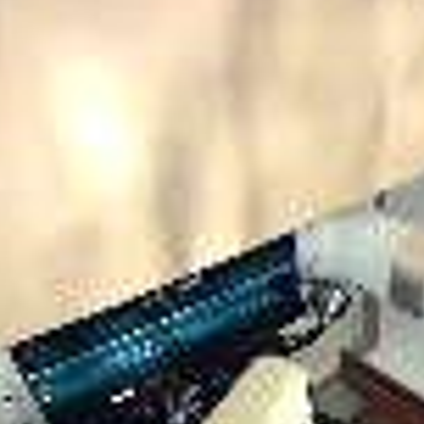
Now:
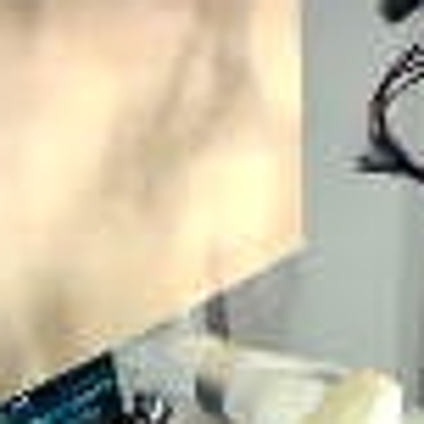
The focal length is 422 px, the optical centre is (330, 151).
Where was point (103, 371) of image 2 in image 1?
[281, 253]
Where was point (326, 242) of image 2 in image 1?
out of view
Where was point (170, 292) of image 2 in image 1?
[363, 169]
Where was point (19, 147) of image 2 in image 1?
out of view
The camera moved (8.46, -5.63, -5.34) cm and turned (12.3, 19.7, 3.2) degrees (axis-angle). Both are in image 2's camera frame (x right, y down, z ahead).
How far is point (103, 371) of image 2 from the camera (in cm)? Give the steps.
Match in image 1: (281, 253)
Lens distortion: too large to triangulate
Depth by eye ≈ 45.2 cm
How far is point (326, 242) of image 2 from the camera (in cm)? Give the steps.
Match in image 1: out of view, so can't triangulate
Depth by eye ≈ 134.3 cm
